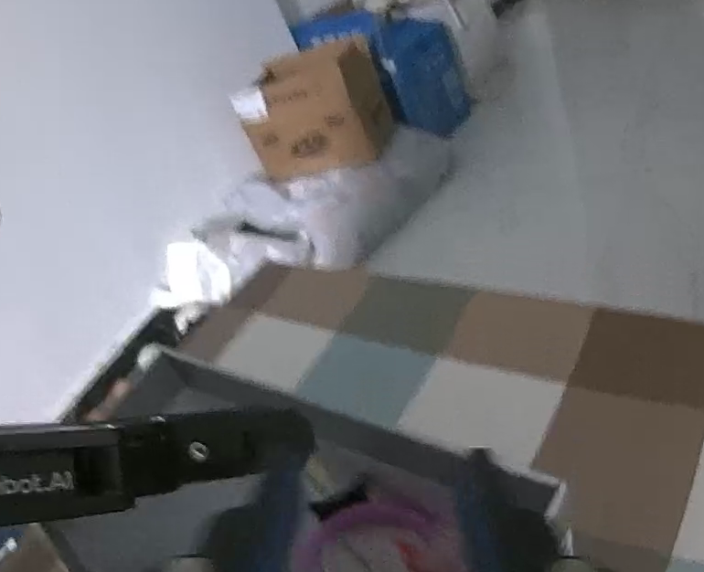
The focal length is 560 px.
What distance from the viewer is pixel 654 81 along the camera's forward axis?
1.258 metres

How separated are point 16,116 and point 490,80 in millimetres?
1198

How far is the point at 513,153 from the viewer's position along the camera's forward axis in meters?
1.200

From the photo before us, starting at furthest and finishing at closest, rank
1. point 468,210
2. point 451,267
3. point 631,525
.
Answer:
1. point 468,210
2. point 451,267
3. point 631,525

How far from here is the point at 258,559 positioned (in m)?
0.082

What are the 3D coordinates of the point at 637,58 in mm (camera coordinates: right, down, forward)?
(815, -675, 1391)

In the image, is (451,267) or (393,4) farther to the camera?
(393,4)

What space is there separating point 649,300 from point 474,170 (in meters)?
0.547

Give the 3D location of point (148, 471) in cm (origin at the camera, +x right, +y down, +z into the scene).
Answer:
(-4.6, 4.1, 11.7)

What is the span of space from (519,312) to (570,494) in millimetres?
101

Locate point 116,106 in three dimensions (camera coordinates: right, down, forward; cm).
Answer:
(-45.4, -34.8, 98.2)

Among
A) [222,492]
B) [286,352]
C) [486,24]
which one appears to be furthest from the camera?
[486,24]

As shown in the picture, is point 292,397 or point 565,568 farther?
point 292,397

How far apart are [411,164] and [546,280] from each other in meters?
0.393

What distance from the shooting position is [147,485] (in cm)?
11.5

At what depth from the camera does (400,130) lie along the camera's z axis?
3.943 feet

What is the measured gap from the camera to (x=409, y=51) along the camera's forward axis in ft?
3.905

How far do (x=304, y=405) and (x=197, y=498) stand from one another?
90 millimetres

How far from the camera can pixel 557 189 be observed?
3.442ft

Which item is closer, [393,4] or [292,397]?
[292,397]

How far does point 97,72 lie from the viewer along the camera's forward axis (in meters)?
0.939

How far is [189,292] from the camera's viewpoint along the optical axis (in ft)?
3.584

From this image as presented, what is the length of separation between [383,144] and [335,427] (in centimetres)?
100.6
